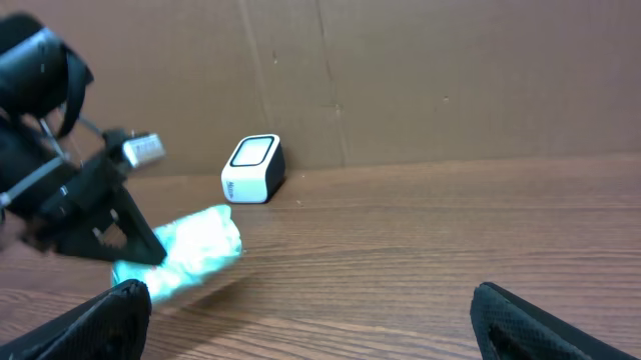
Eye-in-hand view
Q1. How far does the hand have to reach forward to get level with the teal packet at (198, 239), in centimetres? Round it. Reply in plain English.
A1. Moving straight along its axis, the tool tip reaches the level of the teal packet at (198, 239) after 17 centimetres.

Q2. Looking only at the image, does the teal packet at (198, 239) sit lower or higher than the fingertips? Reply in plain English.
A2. In the image, the teal packet at (198, 239) appears higher than the fingertips.

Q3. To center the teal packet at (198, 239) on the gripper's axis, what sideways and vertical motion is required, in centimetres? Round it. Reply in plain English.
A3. The in-plane displacement from the gripper axis to the teal packet at (198, 239) amounts to 11 centimetres to the left and 10 centimetres down.

